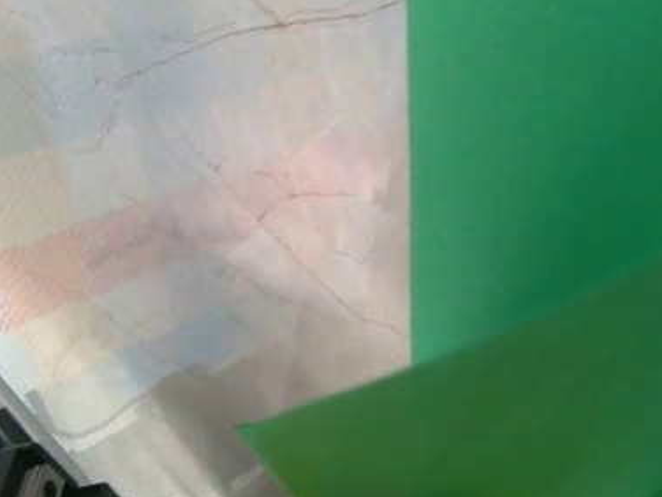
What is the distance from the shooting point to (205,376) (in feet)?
0.625

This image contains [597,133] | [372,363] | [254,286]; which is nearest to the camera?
[597,133]

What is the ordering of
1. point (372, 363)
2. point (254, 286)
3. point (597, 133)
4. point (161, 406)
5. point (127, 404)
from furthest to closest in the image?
point (127, 404), point (161, 406), point (254, 286), point (372, 363), point (597, 133)

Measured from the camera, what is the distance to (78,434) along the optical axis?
34.6cm

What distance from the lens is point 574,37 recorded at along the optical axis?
0.233 ft

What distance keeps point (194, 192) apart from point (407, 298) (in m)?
0.063

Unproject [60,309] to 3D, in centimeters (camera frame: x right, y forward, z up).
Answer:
(-10.8, 27.9, -2.5)

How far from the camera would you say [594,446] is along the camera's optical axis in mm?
72

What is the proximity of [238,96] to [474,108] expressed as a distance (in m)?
0.056

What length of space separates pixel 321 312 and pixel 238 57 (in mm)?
49

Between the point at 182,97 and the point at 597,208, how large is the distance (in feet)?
0.309

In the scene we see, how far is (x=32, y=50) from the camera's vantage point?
0.645 feet

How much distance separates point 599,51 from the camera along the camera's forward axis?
0.227 ft

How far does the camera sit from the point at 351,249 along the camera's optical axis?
0.119m

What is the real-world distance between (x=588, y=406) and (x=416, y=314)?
0.044 metres

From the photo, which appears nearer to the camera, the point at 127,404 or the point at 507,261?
the point at 507,261

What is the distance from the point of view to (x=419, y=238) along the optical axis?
0.102m

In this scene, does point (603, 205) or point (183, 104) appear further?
point (183, 104)

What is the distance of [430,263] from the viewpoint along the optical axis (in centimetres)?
10.2

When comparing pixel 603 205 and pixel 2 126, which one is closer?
pixel 603 205

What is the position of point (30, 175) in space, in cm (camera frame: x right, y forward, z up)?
(-10.2, 24.0, 2.4)

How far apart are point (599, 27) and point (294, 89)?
0.057m

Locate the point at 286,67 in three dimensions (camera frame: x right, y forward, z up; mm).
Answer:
(-7, 115, 29)
